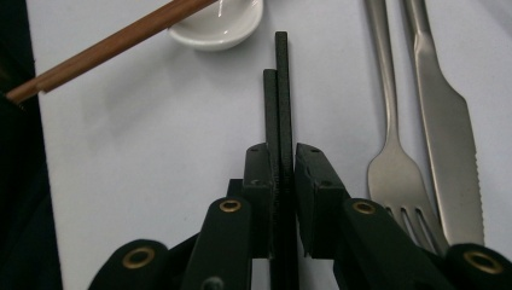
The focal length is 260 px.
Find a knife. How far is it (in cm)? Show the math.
Location: (444, 112)
Endpoints: (424, 125), (469, 117)
Size in pixels = √((469 - 424)² + (125 - 117)²) = 46 px
Real size ≈ 1.9 cm
Distance from the camera = focal length × real size / size in pixels = 260 × 1.9 / 46 = 10.7 cm
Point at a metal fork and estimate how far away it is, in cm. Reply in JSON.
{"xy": [395, 181], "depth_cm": 10.6}
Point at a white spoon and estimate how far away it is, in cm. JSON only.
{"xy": [222, 24], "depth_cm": 12.4}
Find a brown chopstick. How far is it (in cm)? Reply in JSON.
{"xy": [27, 90], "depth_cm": 9.6}
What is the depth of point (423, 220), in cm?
10.2
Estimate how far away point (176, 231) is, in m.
0.10
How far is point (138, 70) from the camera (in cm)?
13.2
